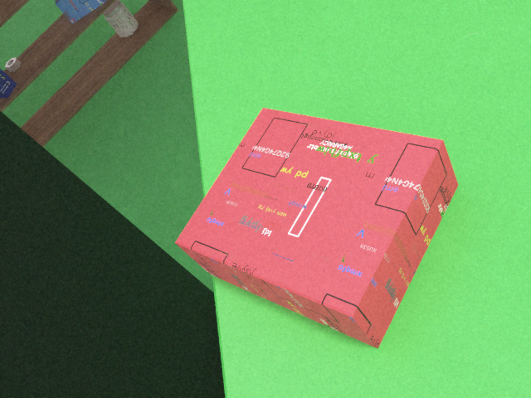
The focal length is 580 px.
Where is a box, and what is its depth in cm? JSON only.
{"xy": [323, 218], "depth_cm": 23.2}
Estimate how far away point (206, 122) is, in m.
0.351
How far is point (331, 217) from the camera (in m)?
0.230
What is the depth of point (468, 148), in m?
0.260
